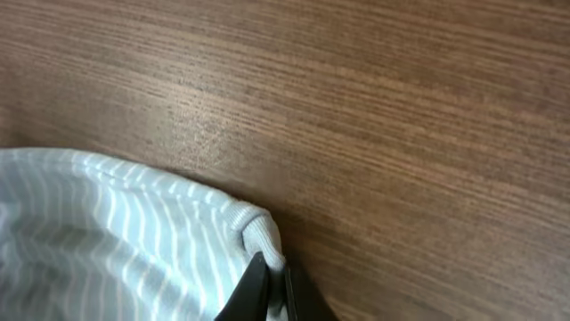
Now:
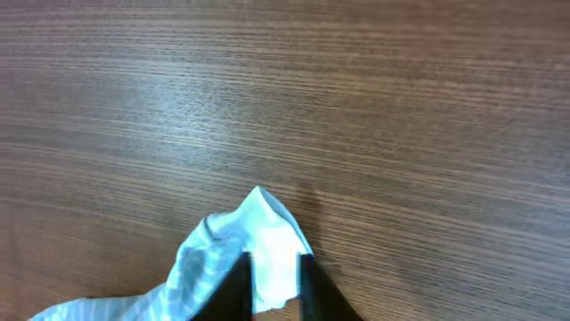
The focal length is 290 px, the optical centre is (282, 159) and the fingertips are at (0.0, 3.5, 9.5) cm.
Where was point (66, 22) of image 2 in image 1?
[59, 9]
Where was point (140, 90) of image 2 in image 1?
[128, 109]
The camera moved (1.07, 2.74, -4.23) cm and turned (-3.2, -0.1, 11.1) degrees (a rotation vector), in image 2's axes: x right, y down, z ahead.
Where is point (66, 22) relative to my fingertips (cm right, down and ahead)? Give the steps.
Match in image 1: (59, 9)
Lens distortion: small
Without the rotation = (59, 9) rotated by (3.2, 0.1, -11.1) degrees = (27, 36)
Disparity in x = 27 - 66 = -39 px
Pixels from centre = 27 - 282 = -255 px
Depth = (focal length · move right - pixels from centre · move ahead) / disparity = (290 · 1.07 - (-255) · (-4.23)) / (-39) = (310.3 - 1078.65) / (-39) = -768.35 / (-39) = 19.7 cm
Right of the camera ≈ -14.9 cm
Down from the camera ≈ -9.4 cm
From the fingertips = (right, down, depth) - fingertips = (-14.9, -9.4, 19.7) - (0.0, 3.5, 9.5) = (-14.9, -12.9, 10.2) cm
Would the fingertips close on that exact spot? no
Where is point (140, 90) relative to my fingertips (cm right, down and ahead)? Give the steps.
Match in image 1: (128, 109)
Lens distortion: small
Without the rotation = (128, 109) rotated by (3.2, 0.1, -11.1) degrees = (119, 123)
Disparity in y = 123 - 90 = 33 px
Pixels from centre = 123 - 159 = -36 px
Depth = (focal length · move down - pixels from centre · move ahead) / disparity = (290 · 2.74 - (-36) · (-4.23)) / 33 = (794.6 - 152.28) / 33 = 642.32 / 33 = 19.5 cm
Right of the camera = (x - centre x) · depth / focal length = (140 - 282) · 19.5 / 290 = -9.5 cm
Down from the camera = (y - centre y) · depth / focal length = (90 - 159) · 19.5 / 290 = -4.6 cm
From the fingertips = (right, down, depth) - fingertips = (-9.5, -4.6, 19.5) - (0.0, 3.5, 9.5) = (-9.5, -8.1, 10.0) cm
Would the fingertips close on that exact spot? no
